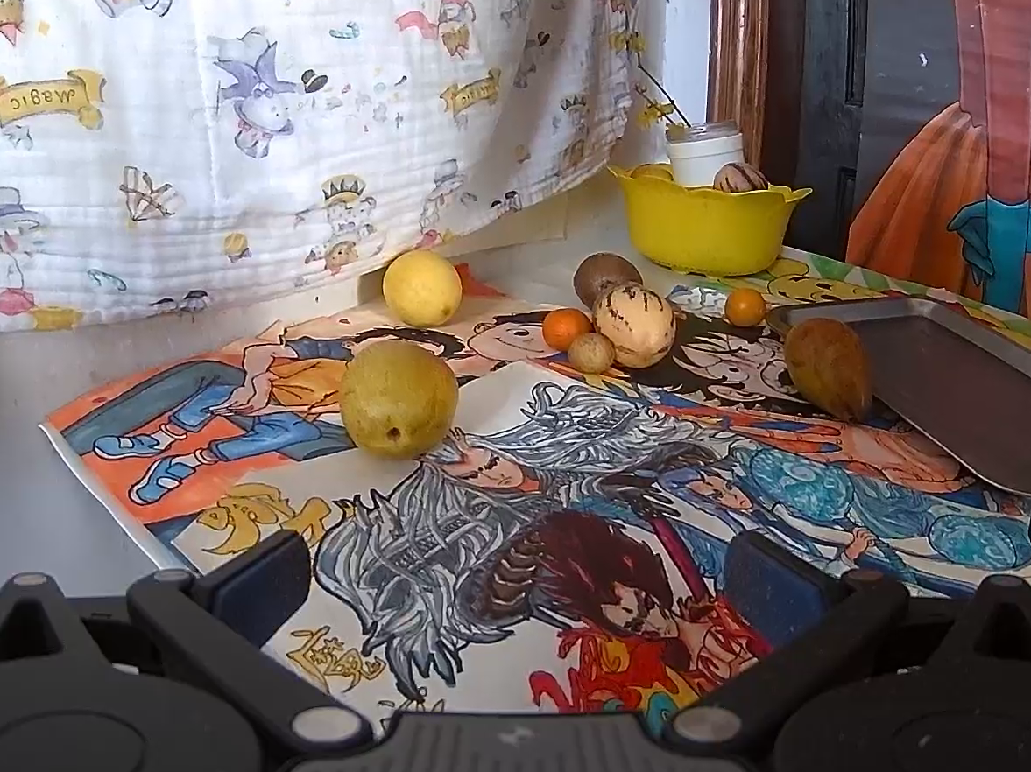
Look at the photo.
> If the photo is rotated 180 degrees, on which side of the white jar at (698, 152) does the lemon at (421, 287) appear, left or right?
right
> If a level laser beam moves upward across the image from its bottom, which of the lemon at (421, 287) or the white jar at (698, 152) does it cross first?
the lemon
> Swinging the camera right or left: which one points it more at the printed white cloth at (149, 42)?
left
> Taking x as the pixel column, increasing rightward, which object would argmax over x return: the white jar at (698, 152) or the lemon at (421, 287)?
the white jar
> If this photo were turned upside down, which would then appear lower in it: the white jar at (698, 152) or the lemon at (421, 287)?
the white jar
